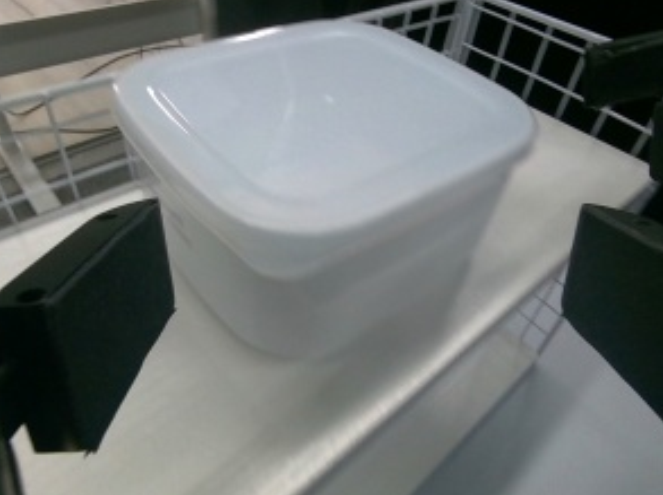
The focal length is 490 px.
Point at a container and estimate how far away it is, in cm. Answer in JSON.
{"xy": [329, 145], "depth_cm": 15.3}
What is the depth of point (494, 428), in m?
0.369
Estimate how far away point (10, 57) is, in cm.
136.6
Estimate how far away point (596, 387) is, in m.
0.403
